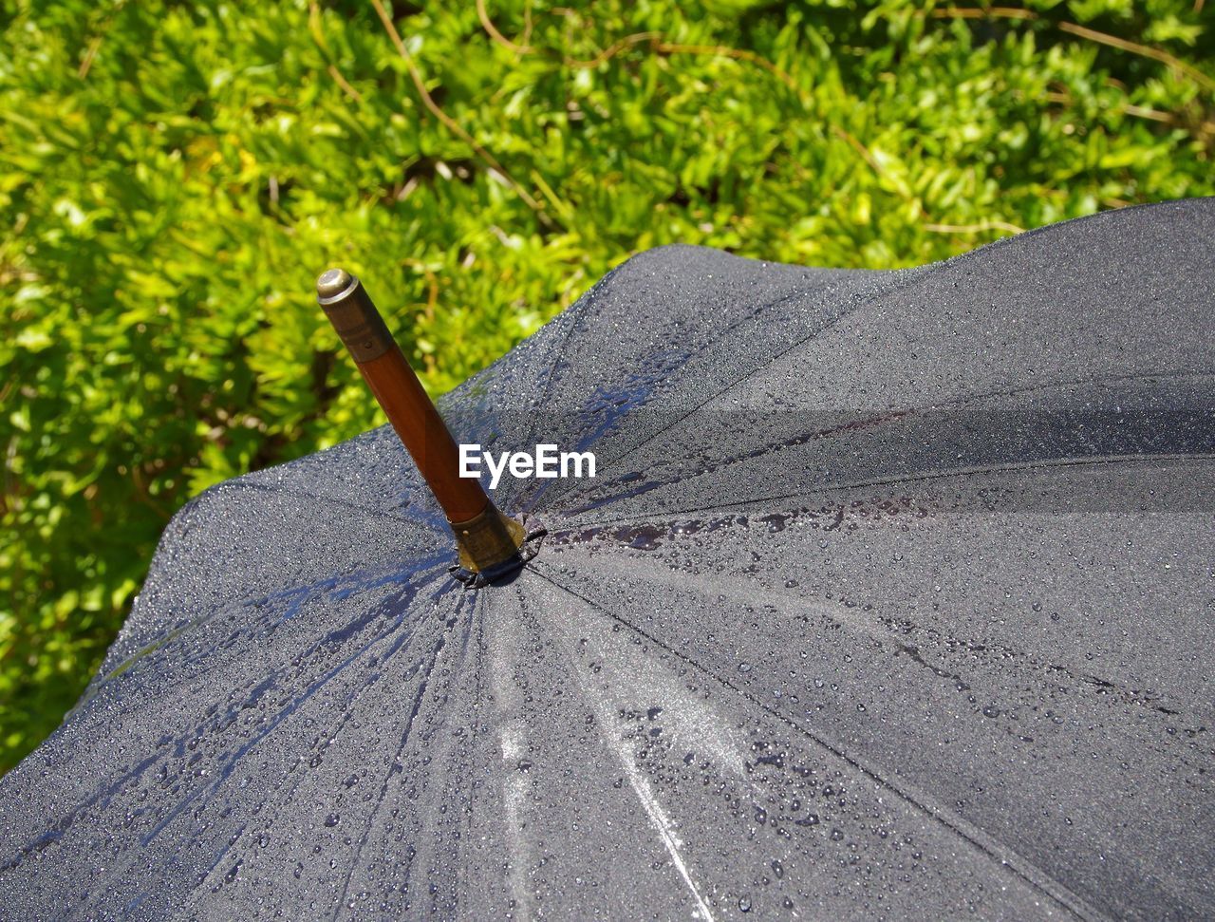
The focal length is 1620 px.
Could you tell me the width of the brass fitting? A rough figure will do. Roughly 0.02m.
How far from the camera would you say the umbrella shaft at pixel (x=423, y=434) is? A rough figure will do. Roughly 0.42m.
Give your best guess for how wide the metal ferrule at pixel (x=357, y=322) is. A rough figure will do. Roughly 0.01m.
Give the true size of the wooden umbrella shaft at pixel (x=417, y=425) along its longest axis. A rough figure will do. Roughly 0.09m.
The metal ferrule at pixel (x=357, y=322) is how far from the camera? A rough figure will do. Roughly 0.40m.
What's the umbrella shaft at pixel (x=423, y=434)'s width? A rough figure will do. Roughly 0.01m.
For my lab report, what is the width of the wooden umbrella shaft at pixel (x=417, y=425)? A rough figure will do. Roughly 0.01m.
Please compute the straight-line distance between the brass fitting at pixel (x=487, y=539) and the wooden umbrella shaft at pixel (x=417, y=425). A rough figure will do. Roughly 0.04m.
